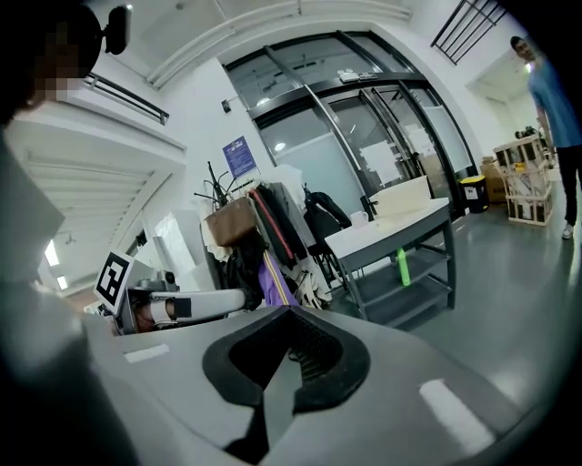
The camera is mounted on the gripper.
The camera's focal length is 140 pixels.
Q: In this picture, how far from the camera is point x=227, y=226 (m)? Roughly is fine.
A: 0.84 m
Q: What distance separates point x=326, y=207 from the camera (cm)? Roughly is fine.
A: 110 cm
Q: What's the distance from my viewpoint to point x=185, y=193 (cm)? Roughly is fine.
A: 140 cm
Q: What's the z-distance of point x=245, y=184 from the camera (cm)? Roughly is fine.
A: 117 cm
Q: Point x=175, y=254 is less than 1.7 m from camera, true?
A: Yes
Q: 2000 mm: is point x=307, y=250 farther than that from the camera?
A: No
